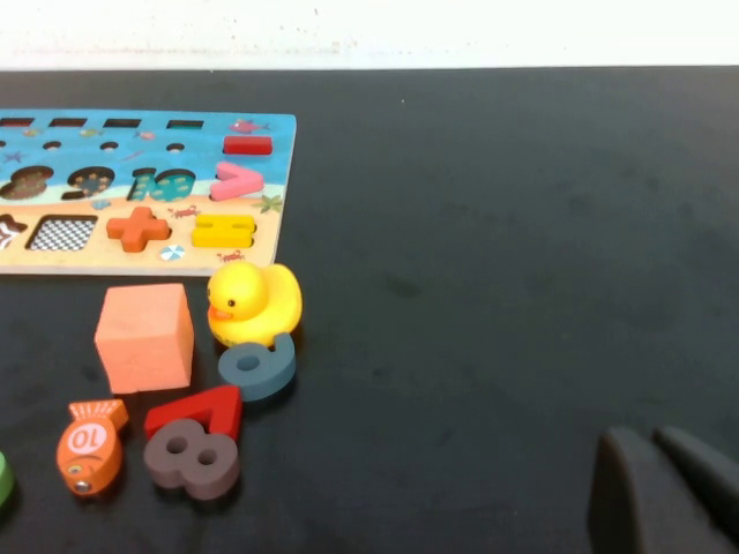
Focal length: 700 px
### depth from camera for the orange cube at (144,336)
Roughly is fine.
Estimated at 31 centimetres.

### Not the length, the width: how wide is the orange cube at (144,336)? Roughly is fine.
That'd be about 5 centimetres.

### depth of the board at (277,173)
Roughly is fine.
45 centimetres, roughly.

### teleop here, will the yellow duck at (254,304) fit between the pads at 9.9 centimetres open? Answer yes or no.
Yes

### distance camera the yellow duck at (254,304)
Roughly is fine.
About 33 centimetres.

